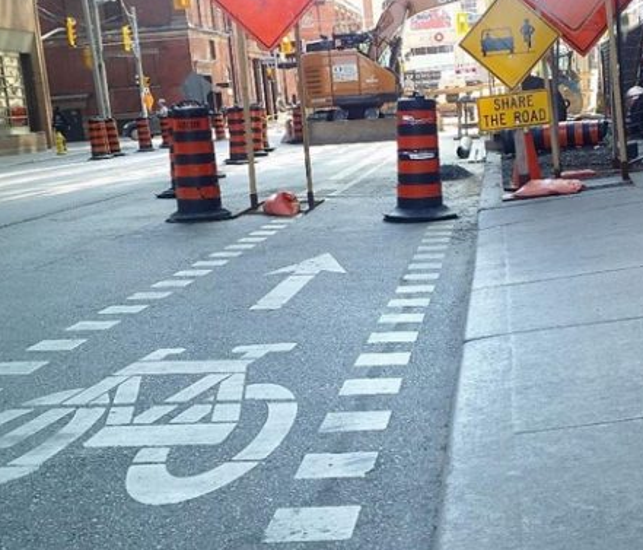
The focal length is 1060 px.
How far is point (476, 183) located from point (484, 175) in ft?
0.56

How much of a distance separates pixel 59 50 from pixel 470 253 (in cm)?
6476

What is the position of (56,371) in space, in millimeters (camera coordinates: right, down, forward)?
(-1461, 530, 5767)

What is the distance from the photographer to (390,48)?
37039 millimetres

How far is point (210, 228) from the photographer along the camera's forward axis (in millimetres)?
11953

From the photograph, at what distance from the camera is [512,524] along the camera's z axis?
3.28m

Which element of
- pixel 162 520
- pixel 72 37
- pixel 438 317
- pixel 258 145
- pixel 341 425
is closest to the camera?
pixel 162 520

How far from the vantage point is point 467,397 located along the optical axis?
468 cm

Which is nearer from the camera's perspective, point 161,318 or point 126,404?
point 126,404

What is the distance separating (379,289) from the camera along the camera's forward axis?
7759 mm

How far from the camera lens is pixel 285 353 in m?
5.92

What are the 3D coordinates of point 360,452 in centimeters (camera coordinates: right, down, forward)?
(16, 71, 423)

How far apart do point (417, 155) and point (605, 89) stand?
12.0 m

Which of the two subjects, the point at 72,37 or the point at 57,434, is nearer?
the point at 57,434

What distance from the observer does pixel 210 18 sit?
75366 millimetres

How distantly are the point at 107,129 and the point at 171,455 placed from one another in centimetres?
3016

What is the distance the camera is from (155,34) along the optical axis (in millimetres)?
68957

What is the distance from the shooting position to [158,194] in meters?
16.7

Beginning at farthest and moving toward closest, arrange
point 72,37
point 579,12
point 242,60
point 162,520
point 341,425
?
point 72,37 > point 242,60 > point 579,12 > point 341,425 > point 162,520

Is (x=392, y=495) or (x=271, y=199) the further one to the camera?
(x=271, y=199)

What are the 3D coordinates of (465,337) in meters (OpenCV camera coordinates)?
(0.79, 0.35, 5.84)

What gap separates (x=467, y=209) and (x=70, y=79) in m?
61.2

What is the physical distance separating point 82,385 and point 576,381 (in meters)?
2.49
